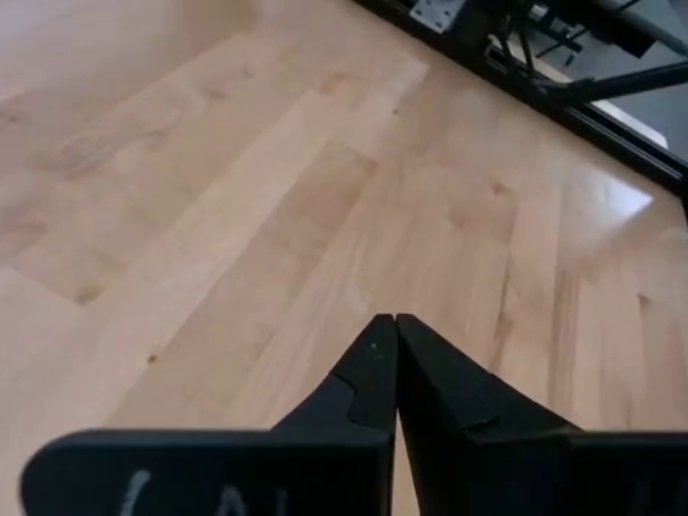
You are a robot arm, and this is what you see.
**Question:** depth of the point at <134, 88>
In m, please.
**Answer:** 0.362

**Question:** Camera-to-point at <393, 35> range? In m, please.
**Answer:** 0.597

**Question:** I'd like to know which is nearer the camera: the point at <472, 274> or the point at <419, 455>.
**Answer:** point at <419, 455>

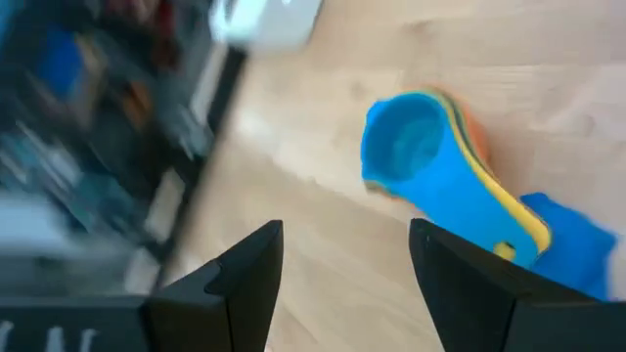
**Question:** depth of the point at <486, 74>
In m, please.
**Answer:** 0.247

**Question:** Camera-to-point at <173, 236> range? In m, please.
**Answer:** 0.604

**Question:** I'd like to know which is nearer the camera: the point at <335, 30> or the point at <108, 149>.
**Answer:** point at <335, 30>

